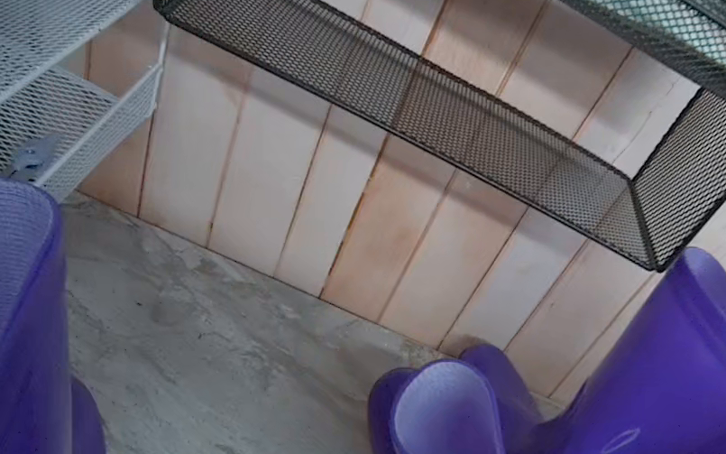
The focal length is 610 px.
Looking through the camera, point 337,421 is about fifty-one centimetres away.
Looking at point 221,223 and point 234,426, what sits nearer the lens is point 234,426.
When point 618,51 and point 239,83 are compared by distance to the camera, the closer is point 618,51.
